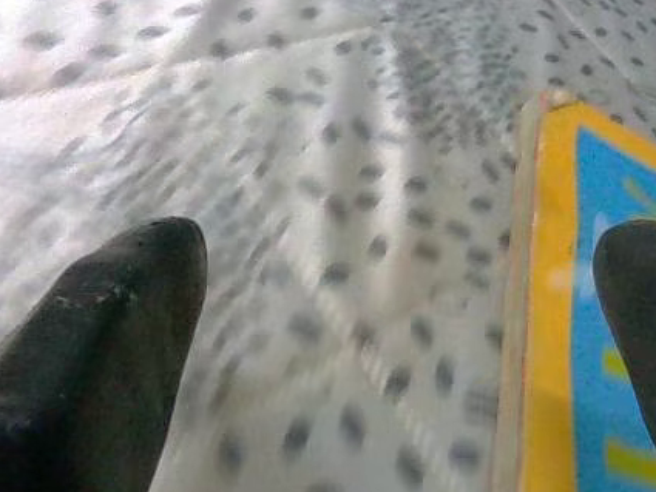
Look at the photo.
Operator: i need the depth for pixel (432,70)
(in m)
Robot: 0.230m or so.
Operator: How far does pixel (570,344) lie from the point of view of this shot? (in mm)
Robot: 177mm.
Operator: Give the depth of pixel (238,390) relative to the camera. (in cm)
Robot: Estimated at 14.7cm.
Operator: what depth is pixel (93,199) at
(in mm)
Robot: I'd say 159mm.
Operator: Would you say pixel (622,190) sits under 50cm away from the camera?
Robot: Yep
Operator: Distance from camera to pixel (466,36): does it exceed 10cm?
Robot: Yep
